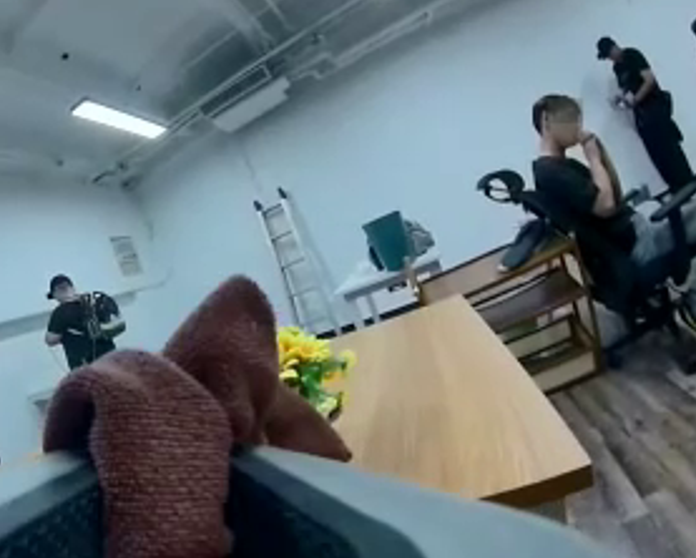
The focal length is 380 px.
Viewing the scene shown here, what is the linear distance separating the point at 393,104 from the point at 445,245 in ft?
5.298

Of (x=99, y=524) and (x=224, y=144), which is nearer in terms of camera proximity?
(x=99, y=524)

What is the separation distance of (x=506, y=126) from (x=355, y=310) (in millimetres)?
3001

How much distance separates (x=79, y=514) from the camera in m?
0.069

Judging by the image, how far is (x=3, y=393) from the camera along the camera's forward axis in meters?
2.193

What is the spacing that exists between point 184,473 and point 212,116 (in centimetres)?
439.1

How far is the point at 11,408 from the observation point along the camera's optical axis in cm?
221.7

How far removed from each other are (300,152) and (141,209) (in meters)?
2.410

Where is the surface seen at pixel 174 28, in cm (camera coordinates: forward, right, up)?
(285.4, -142.1, 236.3)

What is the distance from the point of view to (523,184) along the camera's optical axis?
5.262 ft

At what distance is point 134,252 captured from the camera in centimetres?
433.1

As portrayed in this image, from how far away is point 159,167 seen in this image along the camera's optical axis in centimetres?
467.0

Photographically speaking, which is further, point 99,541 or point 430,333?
point 430,333

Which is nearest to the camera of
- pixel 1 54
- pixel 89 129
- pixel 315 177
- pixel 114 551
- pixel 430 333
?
pixel 114 551

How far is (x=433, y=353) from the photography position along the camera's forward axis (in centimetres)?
73.1

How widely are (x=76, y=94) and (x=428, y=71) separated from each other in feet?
11.942

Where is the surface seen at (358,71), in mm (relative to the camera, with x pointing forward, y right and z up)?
(4192, 246, 2339)

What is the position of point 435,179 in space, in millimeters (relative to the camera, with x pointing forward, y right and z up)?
(4226, 965, 1030)

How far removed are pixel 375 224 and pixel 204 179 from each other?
11.096 ft

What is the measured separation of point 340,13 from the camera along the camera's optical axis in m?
3.387

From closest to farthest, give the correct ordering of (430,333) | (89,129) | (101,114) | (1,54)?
(430,333), (1,54), (101,114), (89,129)

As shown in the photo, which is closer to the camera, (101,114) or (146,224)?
(101,114)

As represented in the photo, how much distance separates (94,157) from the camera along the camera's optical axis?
3603mm
